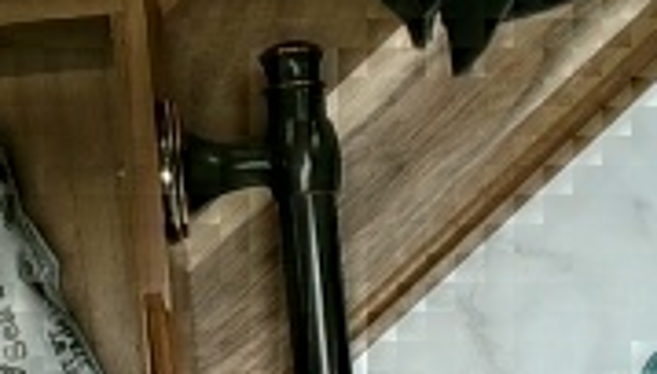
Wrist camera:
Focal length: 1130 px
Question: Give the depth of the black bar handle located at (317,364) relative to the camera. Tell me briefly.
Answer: Depth: 40.5 cm.

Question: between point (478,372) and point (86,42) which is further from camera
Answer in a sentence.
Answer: Point (478,372) is more distant.

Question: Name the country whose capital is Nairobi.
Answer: Kenya

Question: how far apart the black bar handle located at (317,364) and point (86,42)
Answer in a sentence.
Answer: They're about 14.6 cm apart.

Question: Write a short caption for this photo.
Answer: Black handle on a wooden drawer

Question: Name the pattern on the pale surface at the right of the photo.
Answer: Faint grey marble-like veins

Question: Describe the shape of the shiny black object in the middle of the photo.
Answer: It is a long, rounded bar with a short post sticking out sideways near its capped top end.

